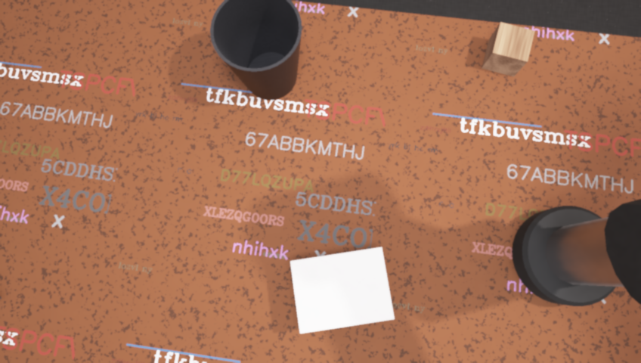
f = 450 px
[INFO] camera range to the surface at [535, 255]: 45.3 centimetres
[INFO] the block located at [508, 49] distance to camera: 49.4 centimetres
[INFO] direct distance the block located at [508, 49]–the cup located at [259, 44]: 27.7 centimetres
[INFO] real distance the box located at [341, 290] to the surface at [470, 308]: 14.7 centimetres
[INFO] the surface at [535, 255]–the surface at [549, 262] distance: 1.4 centimetres
